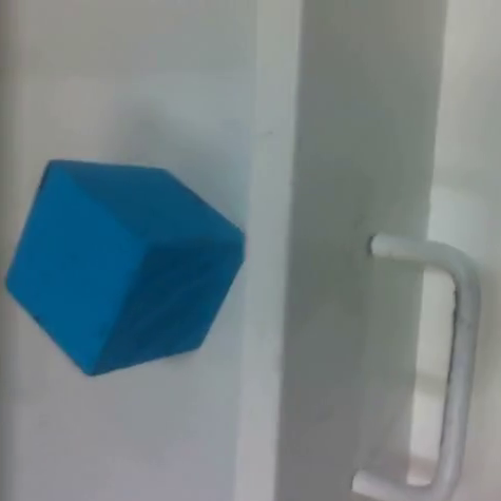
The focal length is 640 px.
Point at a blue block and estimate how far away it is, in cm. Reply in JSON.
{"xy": [118, 269], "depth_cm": 18.8}
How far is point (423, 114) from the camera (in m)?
0.18
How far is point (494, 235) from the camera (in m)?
0.19
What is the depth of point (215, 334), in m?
0.24
